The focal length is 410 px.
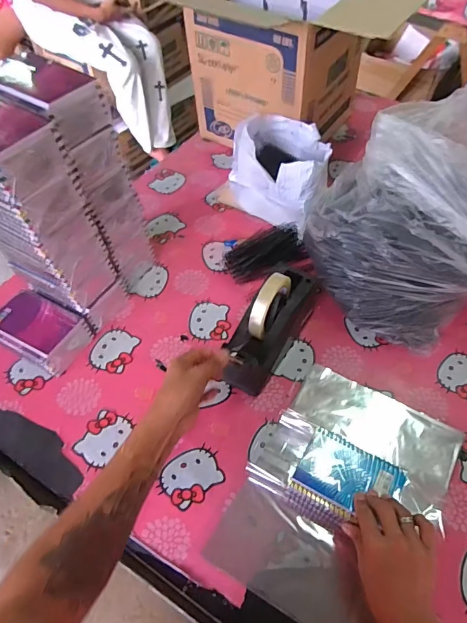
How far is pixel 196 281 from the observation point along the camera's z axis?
805 millimetres

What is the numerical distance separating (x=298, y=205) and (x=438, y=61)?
1966 millimetres

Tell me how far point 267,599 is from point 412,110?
29.88 inches

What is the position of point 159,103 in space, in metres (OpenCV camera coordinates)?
(-0.330, -0.955, 2.030)

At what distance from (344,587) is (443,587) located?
12.7 centimetres

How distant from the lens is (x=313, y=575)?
49.8 centimetres

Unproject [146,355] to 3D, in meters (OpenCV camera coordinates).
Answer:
(-0.145, 0.076, 0.710)

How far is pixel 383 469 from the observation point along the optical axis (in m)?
0.511

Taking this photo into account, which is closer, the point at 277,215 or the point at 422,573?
the point at 422,573

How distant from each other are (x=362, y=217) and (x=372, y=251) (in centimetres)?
5.6

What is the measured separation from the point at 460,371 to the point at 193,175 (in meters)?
0.726

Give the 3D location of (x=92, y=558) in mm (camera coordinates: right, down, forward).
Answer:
(-133, 236, 389)

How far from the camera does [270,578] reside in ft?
1.635

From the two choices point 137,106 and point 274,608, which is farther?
point 137,106

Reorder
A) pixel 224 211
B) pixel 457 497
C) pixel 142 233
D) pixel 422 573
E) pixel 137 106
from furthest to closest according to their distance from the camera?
pixel 137 106
pixel 224 211
pixel 142 233
pixel 457 497
pixel 422 573

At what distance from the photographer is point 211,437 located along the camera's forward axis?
2.011 ft

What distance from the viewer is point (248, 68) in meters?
0.879

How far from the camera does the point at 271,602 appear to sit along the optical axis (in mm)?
485

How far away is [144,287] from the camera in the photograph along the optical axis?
2.630ft

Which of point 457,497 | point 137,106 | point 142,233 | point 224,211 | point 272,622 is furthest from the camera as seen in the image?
point 137,106

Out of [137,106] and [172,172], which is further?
[137,106]

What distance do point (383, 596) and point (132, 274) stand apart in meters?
0.638

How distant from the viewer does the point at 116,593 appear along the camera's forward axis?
1.249 m
